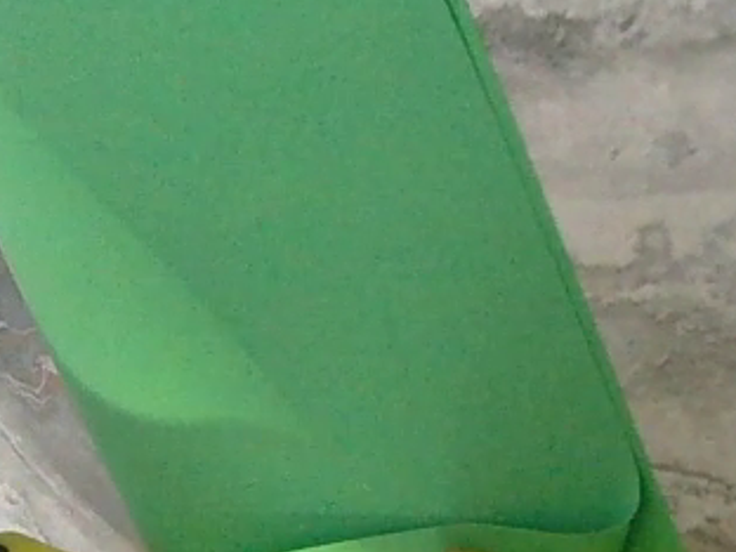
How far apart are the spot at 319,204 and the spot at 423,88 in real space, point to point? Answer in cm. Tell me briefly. Roughly 2 cm in a straight line.
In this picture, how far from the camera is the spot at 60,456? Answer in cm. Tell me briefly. That's 17 cm.
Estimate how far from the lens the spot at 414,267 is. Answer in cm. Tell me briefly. It's 8 cm away.
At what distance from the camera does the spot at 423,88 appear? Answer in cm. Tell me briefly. Looks like 8 cm.
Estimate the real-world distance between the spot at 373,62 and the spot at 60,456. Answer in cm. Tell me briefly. Roughly 12 cm in a straight line.
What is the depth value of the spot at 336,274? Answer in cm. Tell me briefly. Maybe 9 cm.
